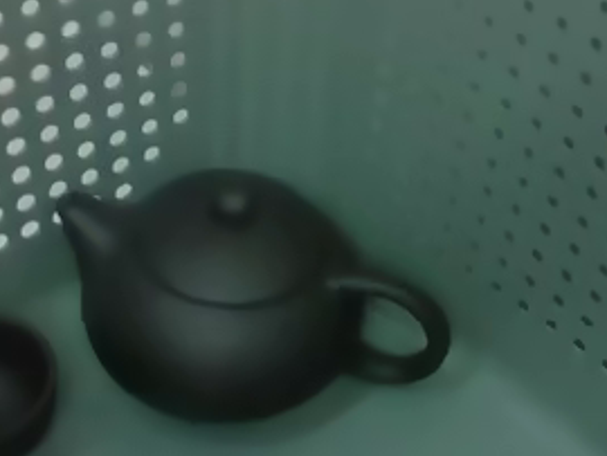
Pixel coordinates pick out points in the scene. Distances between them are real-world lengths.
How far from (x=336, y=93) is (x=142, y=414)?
0.355 feet

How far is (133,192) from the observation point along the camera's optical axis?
41.9 cm

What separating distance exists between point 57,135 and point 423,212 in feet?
0.347

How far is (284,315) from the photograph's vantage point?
38.0 cm

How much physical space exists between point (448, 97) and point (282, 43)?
2.23 inches

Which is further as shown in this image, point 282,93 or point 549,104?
point 282,93

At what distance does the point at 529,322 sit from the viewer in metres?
0.380

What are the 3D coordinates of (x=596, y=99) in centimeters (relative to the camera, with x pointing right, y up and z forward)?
(7.0, 3.0, 32.3)

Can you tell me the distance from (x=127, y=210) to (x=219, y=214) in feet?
0.097

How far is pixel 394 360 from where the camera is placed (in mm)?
399

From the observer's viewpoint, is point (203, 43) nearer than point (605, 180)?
No

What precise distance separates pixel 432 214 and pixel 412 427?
0.062 meters

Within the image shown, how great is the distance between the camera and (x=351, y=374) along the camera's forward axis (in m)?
0.401

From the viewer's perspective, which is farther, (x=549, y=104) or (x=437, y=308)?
(x=437, y=308)

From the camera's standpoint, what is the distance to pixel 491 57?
0.343 meters

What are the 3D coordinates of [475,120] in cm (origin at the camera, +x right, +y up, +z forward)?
(4.5, 2.8, 35.9)

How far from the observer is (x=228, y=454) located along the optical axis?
38.3 cm

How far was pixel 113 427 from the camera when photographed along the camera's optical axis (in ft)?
1.274

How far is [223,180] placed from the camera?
409mm

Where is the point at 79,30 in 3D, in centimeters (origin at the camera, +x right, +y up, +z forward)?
(-5.9, 5.2, 36.8)

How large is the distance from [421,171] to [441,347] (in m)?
0.053
